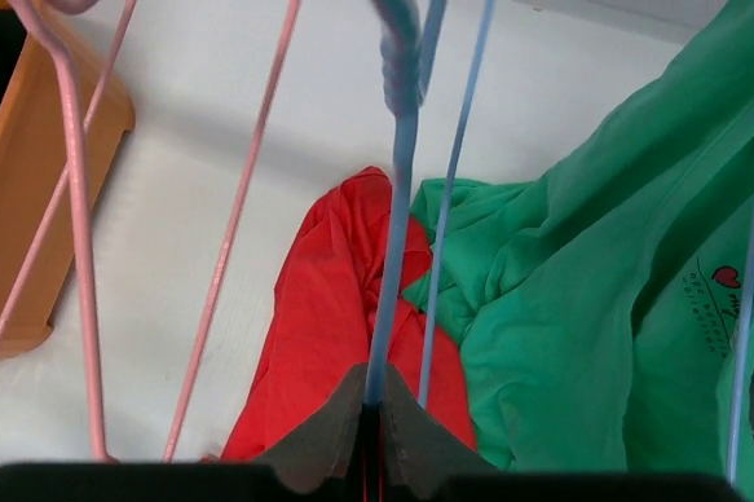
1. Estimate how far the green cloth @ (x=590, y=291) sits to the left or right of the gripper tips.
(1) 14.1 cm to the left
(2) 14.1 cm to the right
2
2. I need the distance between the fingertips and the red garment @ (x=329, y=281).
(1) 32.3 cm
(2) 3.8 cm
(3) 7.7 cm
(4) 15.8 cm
1
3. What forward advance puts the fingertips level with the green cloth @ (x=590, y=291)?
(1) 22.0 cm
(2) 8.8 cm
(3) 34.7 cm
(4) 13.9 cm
4
